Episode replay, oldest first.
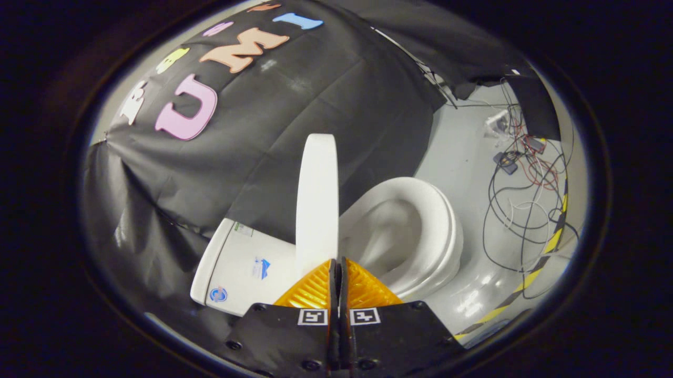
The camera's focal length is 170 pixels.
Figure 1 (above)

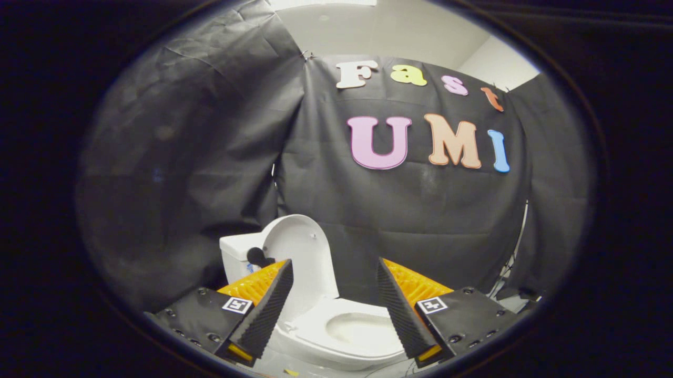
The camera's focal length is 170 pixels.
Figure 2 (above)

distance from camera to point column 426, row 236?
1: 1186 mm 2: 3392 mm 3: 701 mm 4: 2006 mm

3

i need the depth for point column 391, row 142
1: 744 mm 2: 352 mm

1

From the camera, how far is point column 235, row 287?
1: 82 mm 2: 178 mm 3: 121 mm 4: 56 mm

1

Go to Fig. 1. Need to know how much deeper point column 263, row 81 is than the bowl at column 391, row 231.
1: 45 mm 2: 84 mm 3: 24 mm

2

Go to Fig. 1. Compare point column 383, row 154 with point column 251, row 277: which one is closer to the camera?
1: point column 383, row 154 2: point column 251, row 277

2

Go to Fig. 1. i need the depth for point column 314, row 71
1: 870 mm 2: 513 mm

2

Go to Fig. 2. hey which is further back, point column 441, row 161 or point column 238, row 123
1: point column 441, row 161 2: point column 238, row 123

1

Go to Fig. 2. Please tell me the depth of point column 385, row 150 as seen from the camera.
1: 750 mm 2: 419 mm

1

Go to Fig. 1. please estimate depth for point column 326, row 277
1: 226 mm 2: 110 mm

2

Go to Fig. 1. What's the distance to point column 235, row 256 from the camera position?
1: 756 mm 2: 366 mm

2

